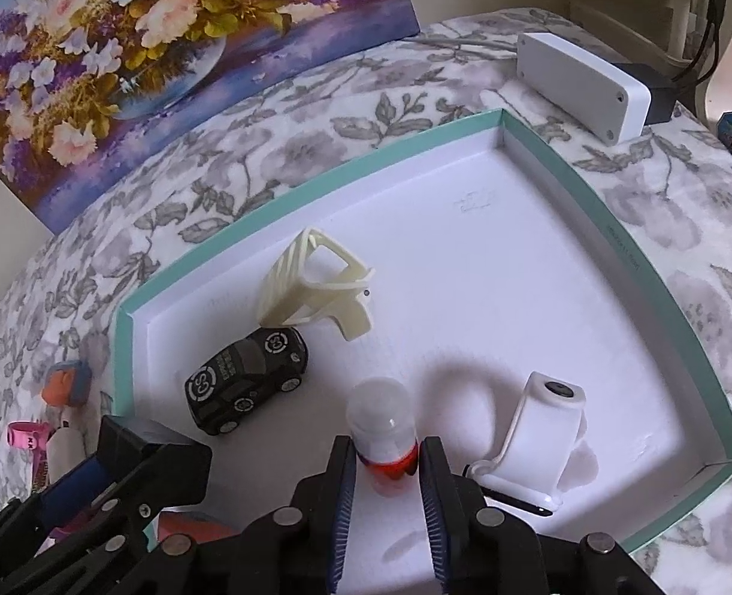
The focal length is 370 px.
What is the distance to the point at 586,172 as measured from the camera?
0.642ft

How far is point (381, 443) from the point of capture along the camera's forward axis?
102 mm

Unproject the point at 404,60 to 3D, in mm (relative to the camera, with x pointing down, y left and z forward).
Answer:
(-239, -35, 312)

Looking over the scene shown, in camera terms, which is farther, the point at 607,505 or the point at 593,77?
the point at 593,77

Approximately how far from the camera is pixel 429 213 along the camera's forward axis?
0.208 metres

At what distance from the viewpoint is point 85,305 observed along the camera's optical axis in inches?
11.71

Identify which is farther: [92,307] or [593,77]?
[92,307]

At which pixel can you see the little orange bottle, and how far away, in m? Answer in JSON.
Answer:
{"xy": [388, 443], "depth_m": 0.102}

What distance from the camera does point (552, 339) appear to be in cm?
15.5

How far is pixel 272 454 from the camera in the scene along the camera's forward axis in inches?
6.65

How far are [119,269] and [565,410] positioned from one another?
361 millimetres

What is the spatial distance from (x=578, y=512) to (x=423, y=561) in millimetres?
71

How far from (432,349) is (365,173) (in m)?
0.113

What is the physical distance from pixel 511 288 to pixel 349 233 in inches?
3.88

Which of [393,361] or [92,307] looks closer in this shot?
[393,361]

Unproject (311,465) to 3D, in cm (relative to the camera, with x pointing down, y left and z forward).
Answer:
(7.9, 2.6, 16.1)

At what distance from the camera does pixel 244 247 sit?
0.744ft

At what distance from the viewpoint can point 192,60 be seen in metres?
0.317
